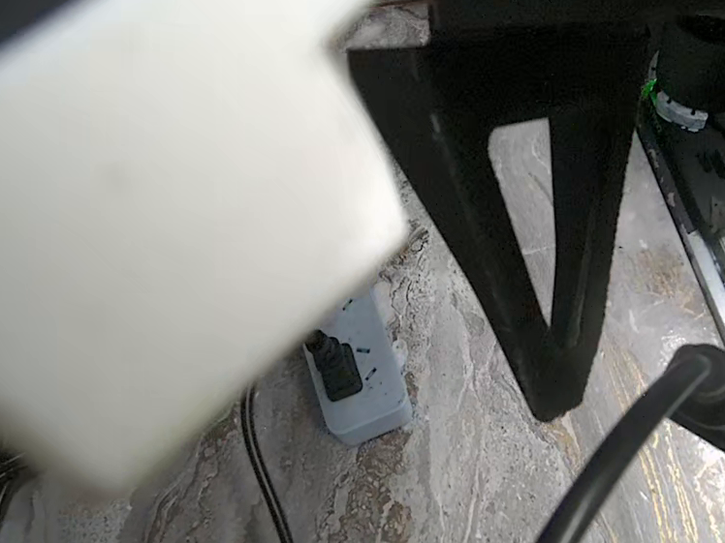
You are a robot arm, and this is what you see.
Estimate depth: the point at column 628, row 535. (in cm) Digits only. 29.0
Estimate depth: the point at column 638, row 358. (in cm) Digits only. 33.3
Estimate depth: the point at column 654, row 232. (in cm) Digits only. 36.8
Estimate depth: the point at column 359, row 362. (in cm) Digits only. 34.3
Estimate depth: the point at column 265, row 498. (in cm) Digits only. 34.7
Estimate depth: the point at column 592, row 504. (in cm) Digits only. 7.1
